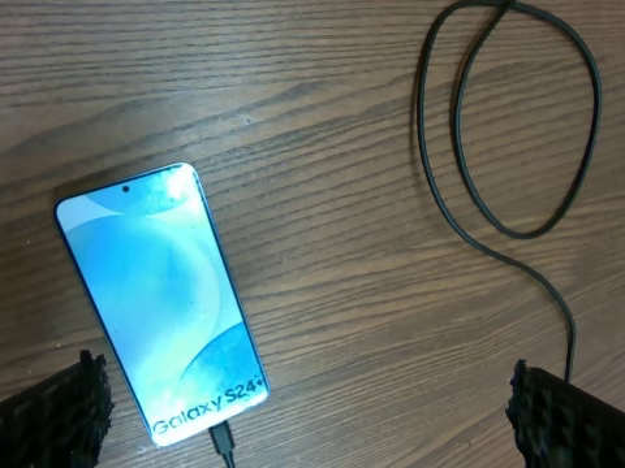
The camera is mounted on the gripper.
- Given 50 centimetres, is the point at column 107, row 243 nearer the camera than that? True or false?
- True.
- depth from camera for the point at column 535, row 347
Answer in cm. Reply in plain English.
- The camera sees the point at column 535, row 347 at a depth of 37.1 centimetres.
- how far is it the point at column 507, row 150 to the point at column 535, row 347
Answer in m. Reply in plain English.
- Measured in 3D, the distance from the point at column 507, row 150 to the point at column 535, row 347 is 0.178 metres.
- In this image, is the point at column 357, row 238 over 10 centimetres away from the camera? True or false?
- True.
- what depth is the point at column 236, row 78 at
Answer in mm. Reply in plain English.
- From the viewpoint of this photo, the point at column 236, row 78 is 243 millimetres away.
